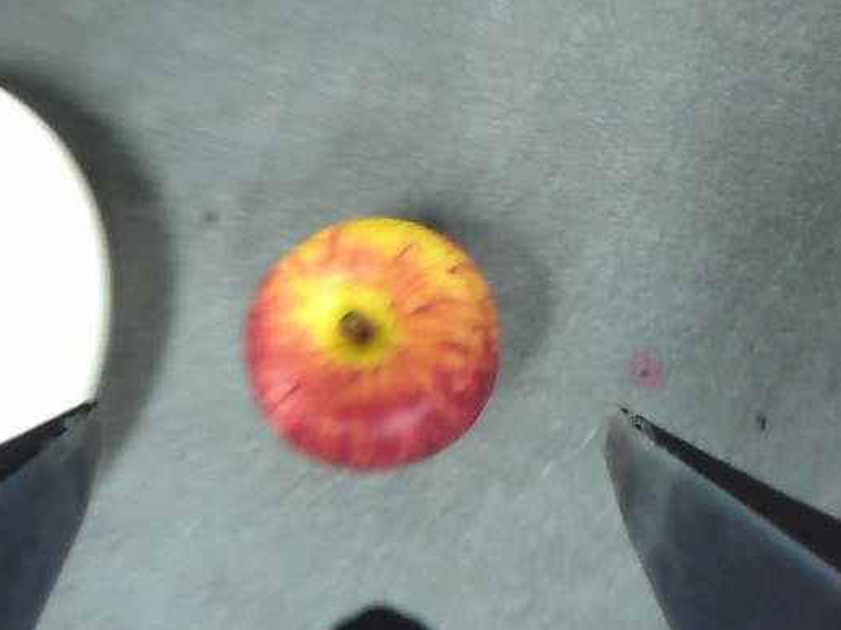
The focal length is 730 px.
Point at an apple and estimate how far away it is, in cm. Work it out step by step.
Pixel: (370, 323)
Edges: (245, 343), (498, 343)
Span in pixels = 498 - 245 = 253 px
Physical span ≈ 6.7 cm
Distance from the camera = focal length × physical span / span in pixels = 730 × 6.7 / 253 = 19.3 cm
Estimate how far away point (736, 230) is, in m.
0.24
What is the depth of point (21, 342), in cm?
25.8
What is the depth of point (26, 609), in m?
0.10
